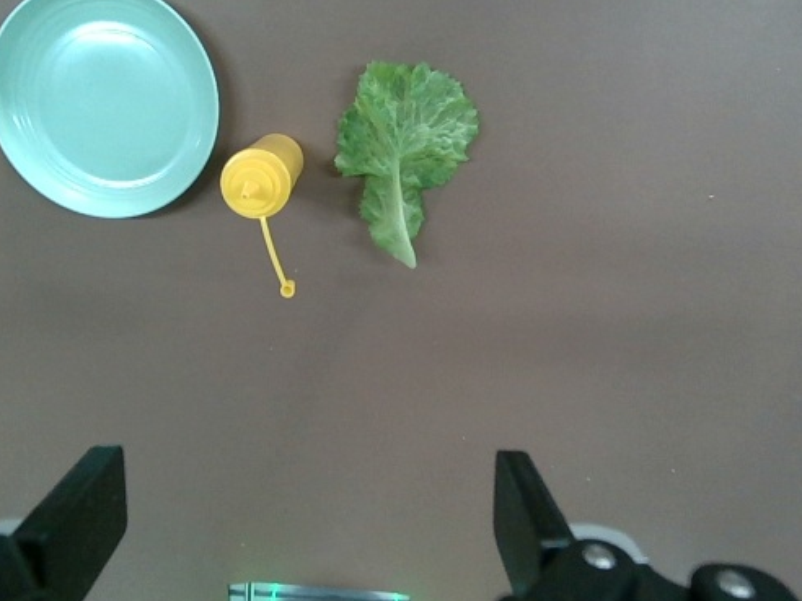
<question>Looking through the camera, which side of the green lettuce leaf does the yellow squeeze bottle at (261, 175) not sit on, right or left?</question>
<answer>right</answer>
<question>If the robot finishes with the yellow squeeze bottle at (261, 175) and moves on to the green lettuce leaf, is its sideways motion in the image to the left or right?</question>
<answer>right</answer>
